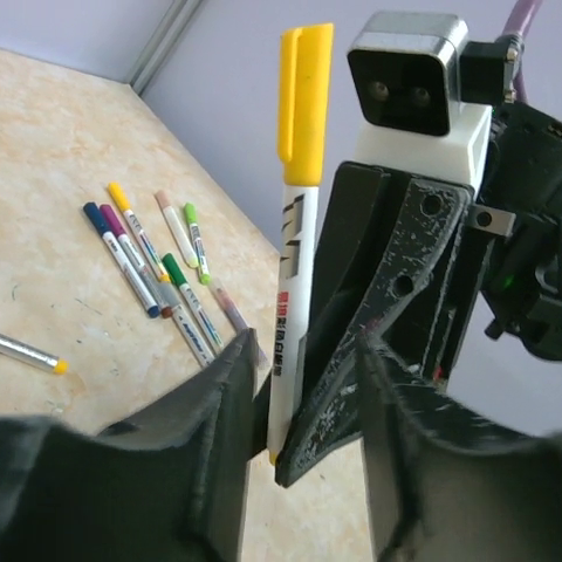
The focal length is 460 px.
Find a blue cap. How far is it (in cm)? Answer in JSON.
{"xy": [91, 210], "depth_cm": 44.9}
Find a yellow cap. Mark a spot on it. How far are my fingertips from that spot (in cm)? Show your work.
Where the fingertips would meet: pixel (307, 340), depth ≈ 14.9 cm
Yellow cap: pixel (305, 46), depth ≈ 11.3 cm
Forward = object depth − fingertip depth = 11.3 − 14.9 = -3.6 cm
Right of the fingertips ≈ -0.1 cm
Down from the fingertips ≈ -7.8 cm
Straight-line distance = √(forward² + right² + down²) = √((-3.6)² + (-0.1)² + (-7.8)²) = 8.6 cm
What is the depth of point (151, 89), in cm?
80.1
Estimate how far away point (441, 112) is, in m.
0.179
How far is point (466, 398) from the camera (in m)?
0.720
